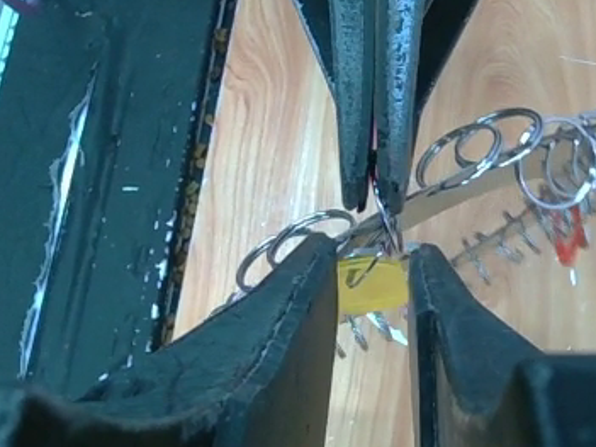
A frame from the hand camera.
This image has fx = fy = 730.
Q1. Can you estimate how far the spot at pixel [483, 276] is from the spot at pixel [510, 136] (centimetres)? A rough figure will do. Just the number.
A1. 8

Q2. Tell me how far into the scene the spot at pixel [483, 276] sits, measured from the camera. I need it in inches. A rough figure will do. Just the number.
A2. 15

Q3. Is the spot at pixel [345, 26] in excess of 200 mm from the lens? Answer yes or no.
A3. no

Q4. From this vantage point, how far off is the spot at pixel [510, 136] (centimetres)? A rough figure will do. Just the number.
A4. 41

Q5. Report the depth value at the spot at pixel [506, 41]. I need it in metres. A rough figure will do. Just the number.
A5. 0.43

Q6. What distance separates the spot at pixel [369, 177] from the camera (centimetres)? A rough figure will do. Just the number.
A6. 14

